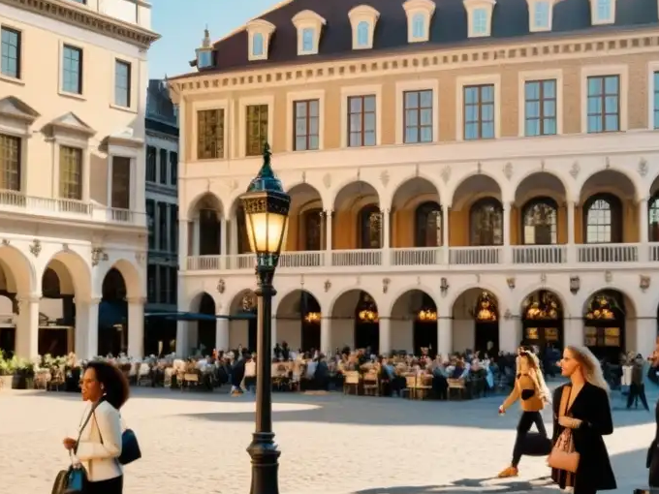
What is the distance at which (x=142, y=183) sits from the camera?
157 ft

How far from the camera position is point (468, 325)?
49061 millimetres

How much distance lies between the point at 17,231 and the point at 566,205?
68.3 ft

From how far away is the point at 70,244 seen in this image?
44307 mm

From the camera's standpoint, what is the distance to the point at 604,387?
382 inches

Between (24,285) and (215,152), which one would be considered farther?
(215,152)

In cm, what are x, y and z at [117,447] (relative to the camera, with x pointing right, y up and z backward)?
(-148, -141, -835)

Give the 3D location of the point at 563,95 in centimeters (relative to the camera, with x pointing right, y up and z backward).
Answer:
(872, 565, -4483)

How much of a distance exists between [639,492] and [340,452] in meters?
10.8

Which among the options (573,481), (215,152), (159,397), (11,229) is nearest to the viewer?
(573,481)

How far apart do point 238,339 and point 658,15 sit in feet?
72.4

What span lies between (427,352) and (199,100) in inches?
603

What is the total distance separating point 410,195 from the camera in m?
49.2

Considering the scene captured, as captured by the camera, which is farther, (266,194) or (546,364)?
(546,364)

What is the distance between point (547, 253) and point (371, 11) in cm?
1236

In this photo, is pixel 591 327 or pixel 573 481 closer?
pixel 573 481

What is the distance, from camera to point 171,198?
6284 cm

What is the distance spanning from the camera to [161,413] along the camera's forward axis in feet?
91.0

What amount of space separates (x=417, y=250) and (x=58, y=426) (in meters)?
25.3

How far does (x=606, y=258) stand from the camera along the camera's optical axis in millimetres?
44443

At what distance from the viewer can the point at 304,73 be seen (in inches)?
1926

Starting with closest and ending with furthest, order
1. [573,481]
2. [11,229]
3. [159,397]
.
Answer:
[573,481]
[159,397]
[11,229]

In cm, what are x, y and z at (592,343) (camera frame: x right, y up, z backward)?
(1058, -388, -4835)
